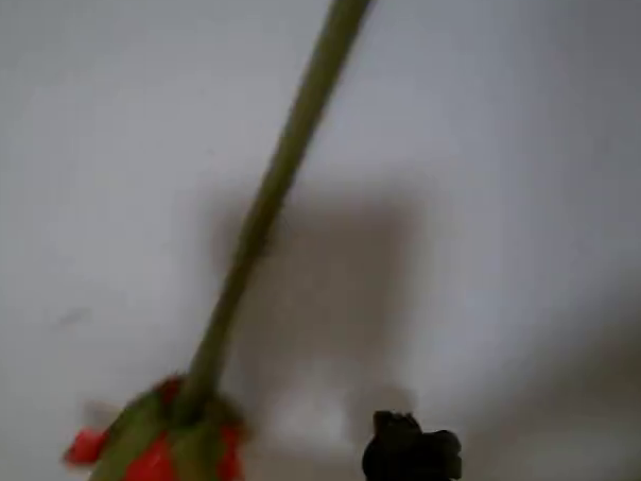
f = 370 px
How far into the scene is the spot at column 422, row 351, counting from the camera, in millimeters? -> 143 mm
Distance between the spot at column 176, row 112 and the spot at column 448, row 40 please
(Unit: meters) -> 0.070 m
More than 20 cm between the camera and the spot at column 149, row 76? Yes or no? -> no
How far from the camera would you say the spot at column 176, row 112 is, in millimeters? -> 100 mm
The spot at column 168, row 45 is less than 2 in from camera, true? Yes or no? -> no
